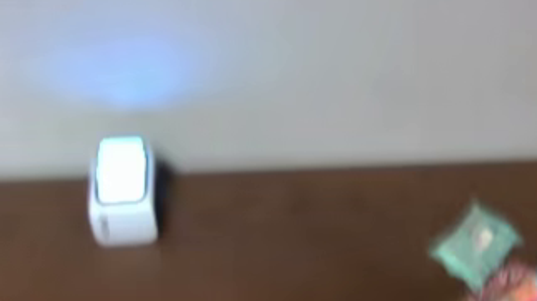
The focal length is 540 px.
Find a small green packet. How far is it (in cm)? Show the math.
Location: (471, 251)
Opposite edges: (456, 227), (498, 266)
Span in pixels = sqrt((498 - 456)**2 + (266 - 227)**2) = 57 px
Actual span ~ 7.2 cm
Depth = focal length * actual span / span in pixels = 540 * 7.2 / 57 = 68.2 cm
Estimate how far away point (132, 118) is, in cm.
80.4
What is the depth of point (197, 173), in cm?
86.9
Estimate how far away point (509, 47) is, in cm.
73.8
